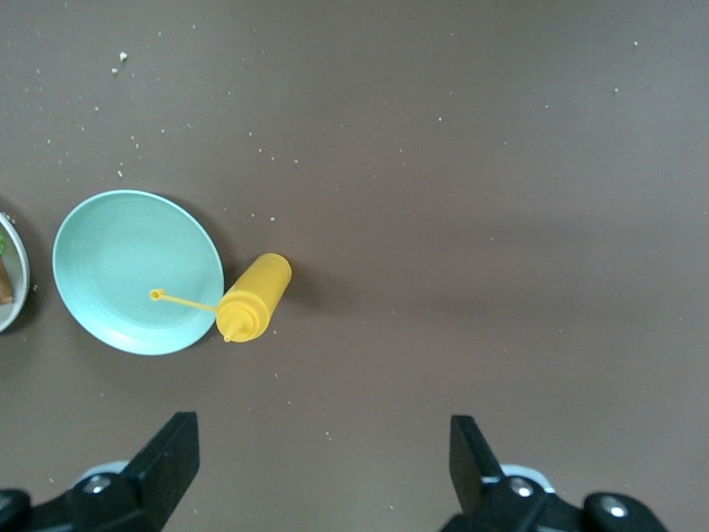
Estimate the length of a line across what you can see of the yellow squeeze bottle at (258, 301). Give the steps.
True size: about 4.3 cm
Opposite edges: (233, 285), (273, 311)
Size in the image = sqrt((273 - 233)^2 + (311 - 285)^2) = 48 px
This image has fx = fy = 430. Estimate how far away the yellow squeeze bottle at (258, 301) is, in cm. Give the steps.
Distance = focal length * true size / size in the image = 430 * 4.3 / 48 = 38.5 cm
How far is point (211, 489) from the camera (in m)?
0.605
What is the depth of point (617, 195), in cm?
47.6
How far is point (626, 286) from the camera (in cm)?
50.6
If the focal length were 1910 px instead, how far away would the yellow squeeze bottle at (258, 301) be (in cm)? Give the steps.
Distance = focal length * true size / size in the image = 1910 * 4.3 / 48 = 171.1 cm
